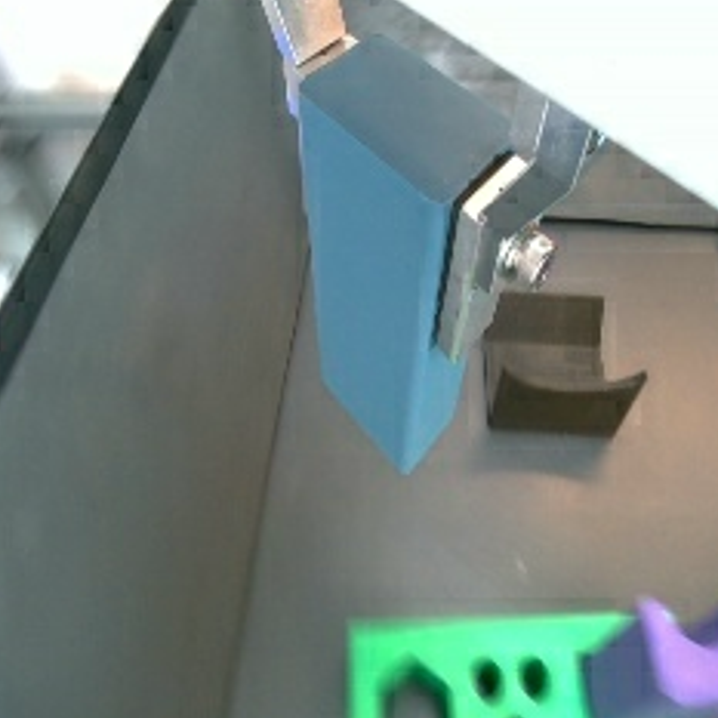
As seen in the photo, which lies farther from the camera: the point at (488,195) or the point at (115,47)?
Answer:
point at (115,47)
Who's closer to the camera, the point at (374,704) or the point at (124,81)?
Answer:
point at (374,704)
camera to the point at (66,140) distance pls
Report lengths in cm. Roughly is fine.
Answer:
74
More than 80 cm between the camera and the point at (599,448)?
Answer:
No.
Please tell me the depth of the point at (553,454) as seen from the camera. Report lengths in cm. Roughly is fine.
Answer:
46
